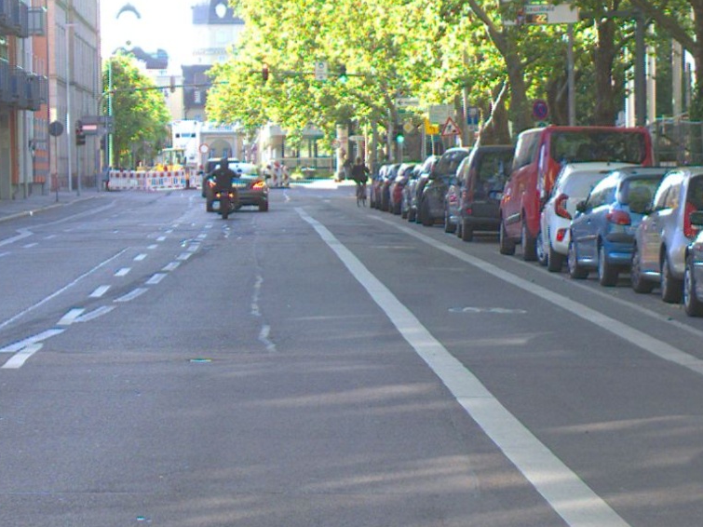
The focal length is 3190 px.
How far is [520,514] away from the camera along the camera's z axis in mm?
13857

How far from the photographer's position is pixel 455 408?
19457 mm

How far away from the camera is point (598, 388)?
21233 millimetres

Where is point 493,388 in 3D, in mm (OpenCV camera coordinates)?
(932, 820, 21081)

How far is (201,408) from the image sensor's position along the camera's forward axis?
63.4 feet

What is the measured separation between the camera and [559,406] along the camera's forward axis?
774 inches

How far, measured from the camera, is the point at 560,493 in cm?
1478

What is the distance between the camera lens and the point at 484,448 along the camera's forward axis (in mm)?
16975

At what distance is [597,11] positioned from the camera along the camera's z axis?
75704mm

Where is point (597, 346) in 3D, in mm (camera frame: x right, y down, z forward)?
(2009, 678, 26159)

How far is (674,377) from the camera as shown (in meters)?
22.3
